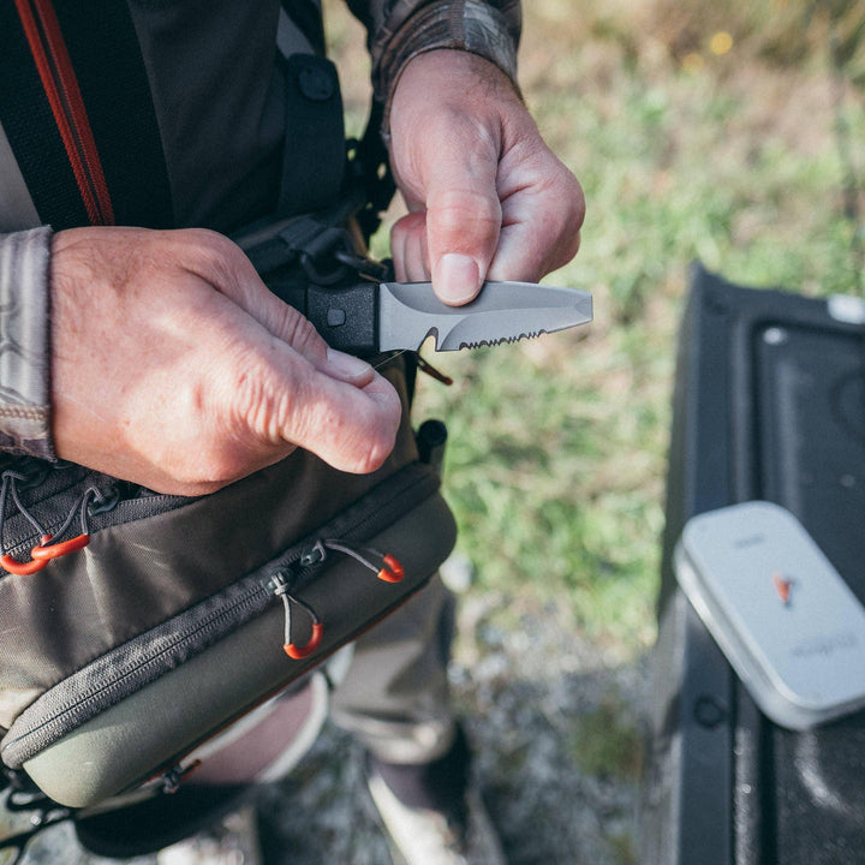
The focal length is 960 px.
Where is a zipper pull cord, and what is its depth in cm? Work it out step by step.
Position in the image: (308, 609)
Edges: (279, 573), (309, 655)
Span in the image = √((309 - 279)² + (655 - 573)²) = 87 px
Real span ≈ 3.2 cm
Distance from the camera = focal length · real span / span in the image = 960 · 3.2 / 87 = 35.3 cm
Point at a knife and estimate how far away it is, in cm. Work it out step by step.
Position in the image: (415, 308)
Edges: (266, 284), (590, 320)
Span in the image = √((590 - 266)² + (320 - 284)²) = 326 px
Real span ≈ 11.8 cm
Distance from the camera = focal length · real span / span in the image = 960 · 11.8 / 326 = 34.7 cm
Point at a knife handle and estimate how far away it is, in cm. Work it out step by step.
Position in the image: (335, 311)
Edges: (266, 276), (377, 333)
Span in the image = √((377 - 266)² + (333 - 276)²) = 125 px
Real span ≈ 4.5 cm
Distance from the camera = focal length · real span / span in the image = 960 · 4.5 / 125 = 34.6 cm
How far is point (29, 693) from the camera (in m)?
0.333
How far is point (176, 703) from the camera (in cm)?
34.4
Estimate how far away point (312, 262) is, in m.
0.366
